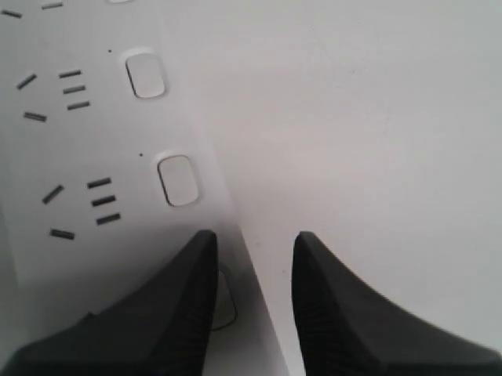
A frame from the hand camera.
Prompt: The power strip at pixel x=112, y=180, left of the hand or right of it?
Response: left

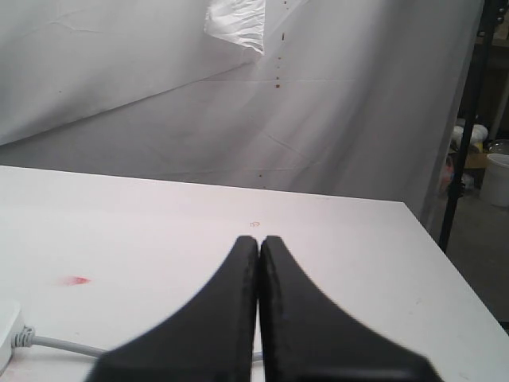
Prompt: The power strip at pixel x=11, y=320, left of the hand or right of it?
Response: left

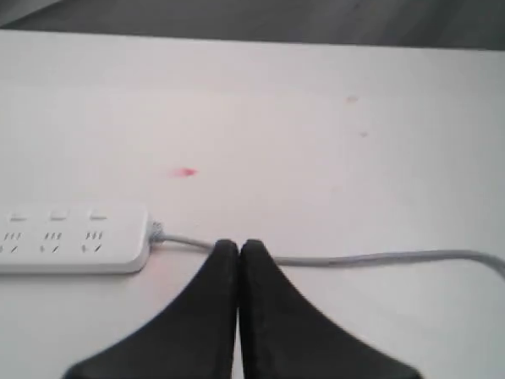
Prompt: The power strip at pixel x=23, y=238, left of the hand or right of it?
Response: left

